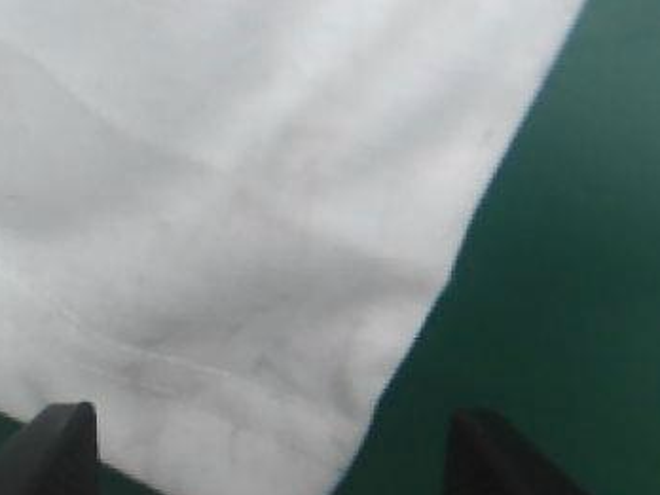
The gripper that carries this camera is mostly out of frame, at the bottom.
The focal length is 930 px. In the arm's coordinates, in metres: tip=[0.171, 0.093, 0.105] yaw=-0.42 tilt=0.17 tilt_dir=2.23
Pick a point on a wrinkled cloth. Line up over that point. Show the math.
Wrinkled cloth: pixel (129, 110)
Where the gripper would land: (297, 375)
Offset right in the picture: about -0.026 m
Offset up in the picture: about 0.042 m
Picture right, in the arm's axes = (cos(yaw), sin(yaw)) = (cos(-0.42), sin(-0.42)) = (0.913, -0.408)
Picture up, in the arm's axes = (-sin(yaw), cos(yaw)) = (0.408, 0.913)
Move = offset right * picture right + offset up * picture up = -0.026 * (0.913, -0.408) + 0.042 * (0.408, 0.913) = (-0.007, 0.049) m
Goal = tip + move = (0.171, 0.093) + (-0.007, 0.049) = (0.164, 0.142) m
Distance to move = sqrt((-0.007)^2 + 0.049^2) = 0.049 m
Lined up to begin with (within 0.02 m)? 0.049 >= 0.02, so no
